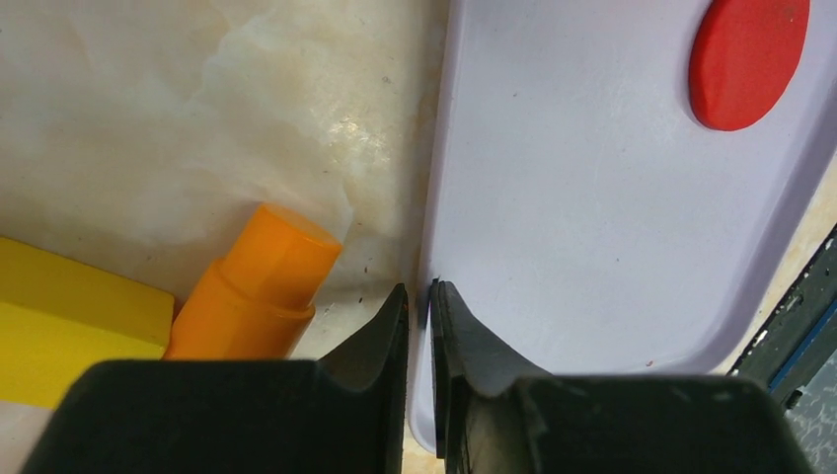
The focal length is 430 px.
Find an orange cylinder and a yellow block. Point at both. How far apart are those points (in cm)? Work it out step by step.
Orange cylinder: pixel (245, 315), depth ≈ 10.6 cm
Yellow block: pixel (82, 316), depth ≈ 9.5 cm
Difference in the image plane ≈ 3.2 cm
Depth difference = 10.6 - 9.5 = 1.1 cm
Distance = √(difference in the image plane² + depth difference²) = √(3.2² + 1.1²) = 3.4 cm
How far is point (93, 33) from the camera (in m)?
0.094
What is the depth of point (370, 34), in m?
0.117
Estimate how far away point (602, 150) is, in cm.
16.4
